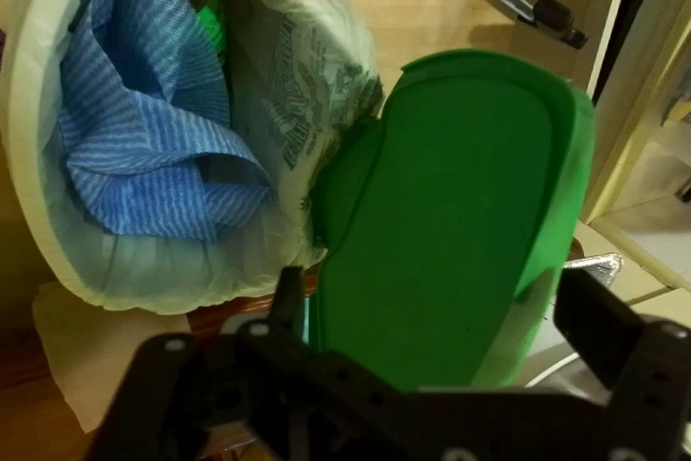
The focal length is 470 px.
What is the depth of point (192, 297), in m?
0.363
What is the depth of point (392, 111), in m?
0.290
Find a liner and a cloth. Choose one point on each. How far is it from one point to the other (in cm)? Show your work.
Liner: at (260, 82), depth ≈ 35.7 cm
Cloth: at (157, 198), depth ≈ 35.5 cm
Difference across the image ≈ 11.7 cm
Depth difference = 35.7 - 35.5 = 0.2 cm
Total distance = sqrt(difference across the image^2 + depth difference^2) = sqrt(11.7^2 + 0.2^2) = 11.7 cm
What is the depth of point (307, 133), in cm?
33.1
